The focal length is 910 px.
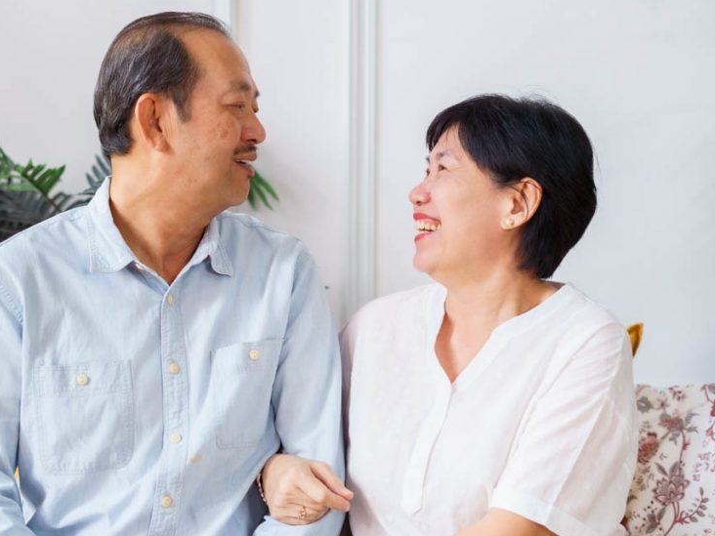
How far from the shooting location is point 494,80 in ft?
7.80

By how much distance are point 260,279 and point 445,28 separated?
110cm

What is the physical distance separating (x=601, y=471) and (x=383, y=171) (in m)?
1.22

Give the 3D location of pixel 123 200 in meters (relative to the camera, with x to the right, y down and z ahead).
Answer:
(-0.39, -0.11, 1.49)

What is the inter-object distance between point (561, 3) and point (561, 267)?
26.5 inches

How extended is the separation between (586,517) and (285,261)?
638 millimetres

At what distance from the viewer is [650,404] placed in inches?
67.7

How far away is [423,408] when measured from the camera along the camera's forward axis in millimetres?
1473

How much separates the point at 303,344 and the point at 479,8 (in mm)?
1211

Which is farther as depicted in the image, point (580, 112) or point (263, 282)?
point (580, 112)

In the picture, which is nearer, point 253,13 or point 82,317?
point 82,317

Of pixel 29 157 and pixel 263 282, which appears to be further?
pixel 29 157

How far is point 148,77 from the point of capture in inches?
56.1

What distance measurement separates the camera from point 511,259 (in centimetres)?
152

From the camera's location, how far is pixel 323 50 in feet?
7.71

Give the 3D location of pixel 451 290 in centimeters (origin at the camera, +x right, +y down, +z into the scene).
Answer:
(16, 4, 155)

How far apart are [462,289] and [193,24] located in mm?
616

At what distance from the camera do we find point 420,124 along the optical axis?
2.38m

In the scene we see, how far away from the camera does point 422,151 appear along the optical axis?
7.82ft

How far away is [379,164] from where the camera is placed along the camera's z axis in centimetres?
238

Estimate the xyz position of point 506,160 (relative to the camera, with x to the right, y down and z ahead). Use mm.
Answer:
(237, -171, 1475)
